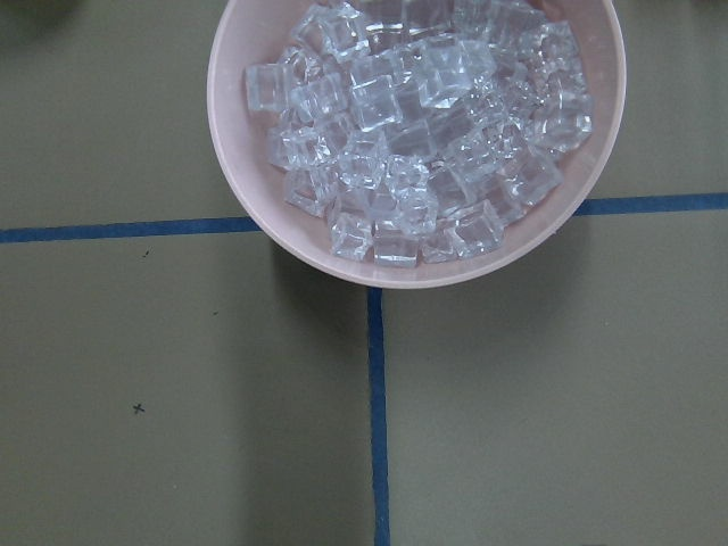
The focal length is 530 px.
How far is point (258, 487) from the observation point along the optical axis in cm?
35.4

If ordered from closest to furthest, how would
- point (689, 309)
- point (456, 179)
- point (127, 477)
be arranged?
point (456, 179) < point (689, 309) < point (127, 477)

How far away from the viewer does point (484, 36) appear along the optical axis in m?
0.29

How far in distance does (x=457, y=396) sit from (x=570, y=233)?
0.419 ft

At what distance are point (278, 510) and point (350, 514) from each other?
49 mm

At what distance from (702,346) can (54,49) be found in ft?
1.61

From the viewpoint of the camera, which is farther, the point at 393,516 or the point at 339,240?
the point at 393,516

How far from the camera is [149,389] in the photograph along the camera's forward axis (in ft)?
1.20

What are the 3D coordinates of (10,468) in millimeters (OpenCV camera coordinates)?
(-254, 141, 374)

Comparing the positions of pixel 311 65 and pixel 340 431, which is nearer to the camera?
pixel 311 65

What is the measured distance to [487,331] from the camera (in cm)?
34.2

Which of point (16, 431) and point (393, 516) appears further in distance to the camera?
point (16, 431)

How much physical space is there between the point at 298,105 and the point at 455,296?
155 mm

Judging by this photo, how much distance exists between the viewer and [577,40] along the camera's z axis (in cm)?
27.4

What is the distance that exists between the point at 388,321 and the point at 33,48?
330 mm

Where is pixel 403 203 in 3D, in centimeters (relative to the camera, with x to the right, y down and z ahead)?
(2.1, -3.8, 29.0)

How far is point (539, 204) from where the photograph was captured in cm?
28.2

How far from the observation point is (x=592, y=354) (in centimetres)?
33.4

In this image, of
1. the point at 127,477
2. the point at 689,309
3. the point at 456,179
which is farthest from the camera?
the point at 127,477

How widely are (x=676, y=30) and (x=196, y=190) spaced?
1.099 feet

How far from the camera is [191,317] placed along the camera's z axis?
0.36m

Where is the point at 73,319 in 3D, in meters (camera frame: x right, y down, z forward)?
(-0.208, 0.034, 0.374)

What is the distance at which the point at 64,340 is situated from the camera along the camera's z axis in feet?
1.23
